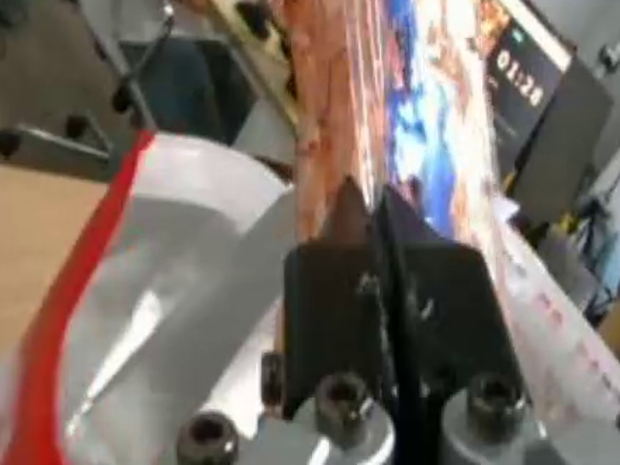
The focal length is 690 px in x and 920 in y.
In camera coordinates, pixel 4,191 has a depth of 28 inches.
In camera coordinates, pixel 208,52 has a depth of 84 inches.
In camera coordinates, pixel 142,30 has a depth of 82 inches.
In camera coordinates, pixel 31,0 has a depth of 124 inches.
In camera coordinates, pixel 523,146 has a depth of 61 inches.
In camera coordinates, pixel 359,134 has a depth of 5 inches.
